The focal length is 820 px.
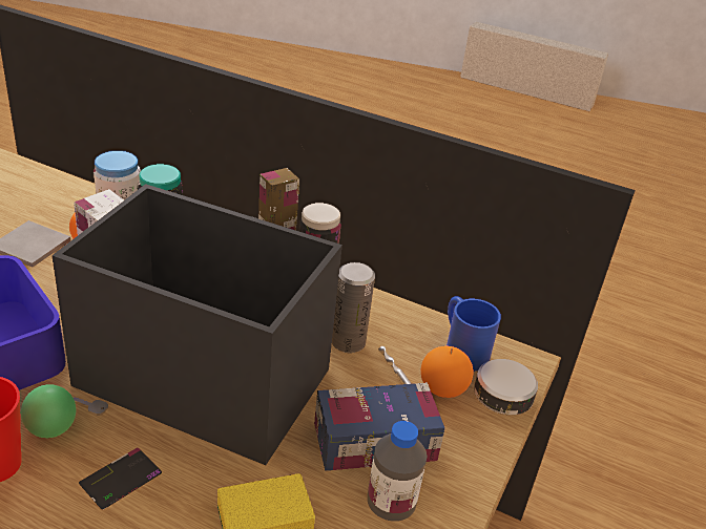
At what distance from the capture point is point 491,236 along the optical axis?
1.588 m

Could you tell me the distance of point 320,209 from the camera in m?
1.279

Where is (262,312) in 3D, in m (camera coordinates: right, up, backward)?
(-0.130, -0.068, -1.163)

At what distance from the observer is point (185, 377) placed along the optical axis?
99.9 cm

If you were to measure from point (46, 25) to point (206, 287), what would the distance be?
39.26 inches

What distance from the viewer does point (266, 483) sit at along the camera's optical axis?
0.967m

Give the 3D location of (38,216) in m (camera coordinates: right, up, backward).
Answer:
(-0.559, 0.085, -1.429)

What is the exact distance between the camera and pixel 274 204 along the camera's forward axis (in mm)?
1259

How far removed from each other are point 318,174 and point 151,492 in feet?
2.871

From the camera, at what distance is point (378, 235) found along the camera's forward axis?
170.8 centimetres

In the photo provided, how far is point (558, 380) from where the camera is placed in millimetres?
1687

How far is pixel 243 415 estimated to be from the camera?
0.994 metres

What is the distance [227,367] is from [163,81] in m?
0.992

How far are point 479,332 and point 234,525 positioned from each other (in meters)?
0.448

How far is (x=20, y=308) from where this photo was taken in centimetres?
122.1

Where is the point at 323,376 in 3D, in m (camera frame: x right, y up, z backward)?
(-0.043, -0.160, -1.164)

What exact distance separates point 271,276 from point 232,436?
0.740 ft

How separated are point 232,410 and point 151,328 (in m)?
0.142
